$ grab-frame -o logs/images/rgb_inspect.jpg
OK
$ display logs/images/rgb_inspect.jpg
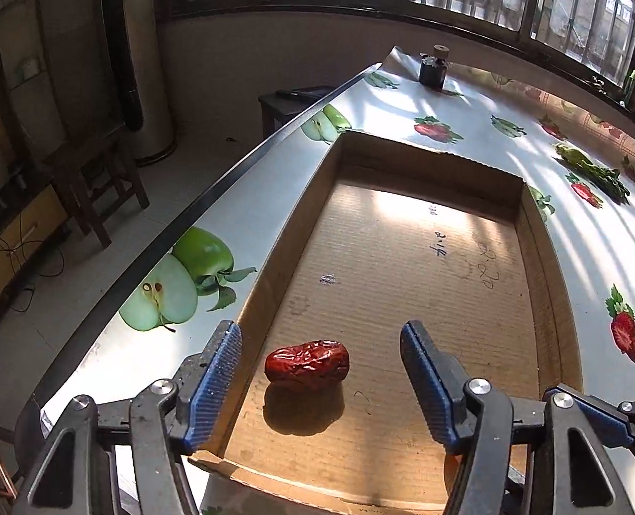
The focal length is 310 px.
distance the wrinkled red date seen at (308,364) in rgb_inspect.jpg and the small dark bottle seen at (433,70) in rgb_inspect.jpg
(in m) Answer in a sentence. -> The distance separating the wrinkled red date seen at (308,364) in rgb_inspect.jpg and the small dark bottle seen at (433,70) in rgb_inspect.jpg is roughly 0.614 meters.
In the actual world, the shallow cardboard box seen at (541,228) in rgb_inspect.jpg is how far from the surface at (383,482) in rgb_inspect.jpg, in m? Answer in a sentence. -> The surface at (383,482) in rgb_inspect.jpg lies at a distance from the shallow cardboard box seen at (541,228) in rgb_inspect.jpg of about 0.233 meters.
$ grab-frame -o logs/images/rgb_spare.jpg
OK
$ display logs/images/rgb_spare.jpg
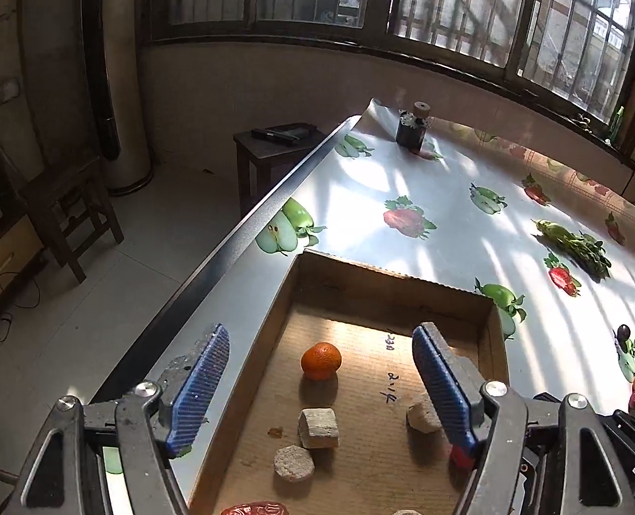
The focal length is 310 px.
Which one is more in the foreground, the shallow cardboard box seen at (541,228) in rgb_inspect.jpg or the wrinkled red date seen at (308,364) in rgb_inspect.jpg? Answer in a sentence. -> Between the shallow cardboard box seen at (541,228) in rgb_inspect.jpg and the wrinkled red date seen at (308,364) in rgb_inspect.jpg, the one more in the foreground is the wrinkled red date.
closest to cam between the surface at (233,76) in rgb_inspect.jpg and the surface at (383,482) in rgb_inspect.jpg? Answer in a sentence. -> Of the surface at (233,76) in rgb_inspect.jpg and the surface at (383,482) in rgb_inspect.jpg, the one in front from the camera's view is the surface at (383,482) in rgb_inspect.jpg.
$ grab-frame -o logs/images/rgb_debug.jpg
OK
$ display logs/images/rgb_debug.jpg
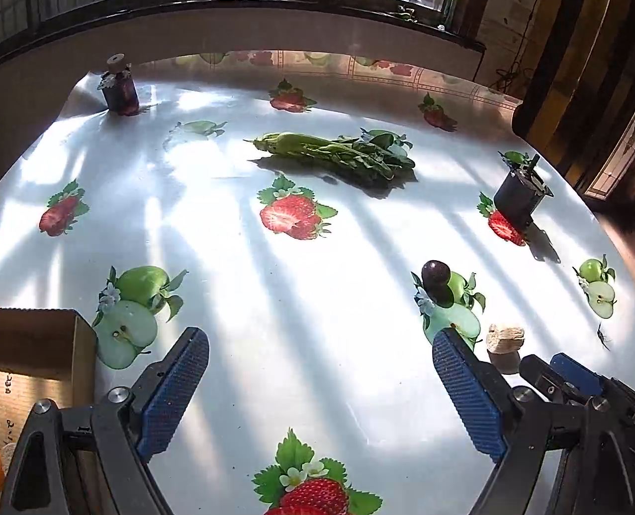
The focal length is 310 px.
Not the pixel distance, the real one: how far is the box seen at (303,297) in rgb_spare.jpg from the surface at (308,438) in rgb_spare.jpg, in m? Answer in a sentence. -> Taking depth into account, the box seen at (303,297) in rgb_spare.jpg and the surface at (308,438) in rgb_spare.jpg are 0.137 meters apart.
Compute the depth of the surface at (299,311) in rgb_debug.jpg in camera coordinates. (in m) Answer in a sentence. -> The surface at (299,311) in rgb_debug.jpg has a depth from the camera of 0.224 meters.
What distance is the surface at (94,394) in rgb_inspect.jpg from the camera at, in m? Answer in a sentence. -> The depth of the surface at (94,394) in rgb_inspect.jpg is 0.131 meters.
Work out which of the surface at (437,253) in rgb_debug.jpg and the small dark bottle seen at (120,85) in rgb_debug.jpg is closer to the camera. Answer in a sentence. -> In the comparison between the surface at (437,253) in rgb_debug.jpg and the small dark bottle seen at (120,85) in rgb_debug.jpg, the closer to the camera is the surface at (437,253) in rgb_debug.jpg.
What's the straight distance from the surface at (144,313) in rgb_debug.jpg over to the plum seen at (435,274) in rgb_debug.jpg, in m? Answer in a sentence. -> The estimated distance from the plum seen at (435,274) in rgb_debug.jpg to the surface at (144,313) in rgb_debug.jpg is 0.235 meters.
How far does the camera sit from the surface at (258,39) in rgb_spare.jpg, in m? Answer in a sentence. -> The depth of the surface at (258,39) in rgb_spare.jpg is 1.078 meters.
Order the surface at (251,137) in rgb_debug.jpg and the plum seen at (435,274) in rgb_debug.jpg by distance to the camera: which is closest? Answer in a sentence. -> Between the surface at (251,137) in rgb_debug.jpg and the plum seen at (435,274) in rgb_debug.jpg, the one more in the foreground is the plum seen at (435,274) in rgb_debug.jpg.
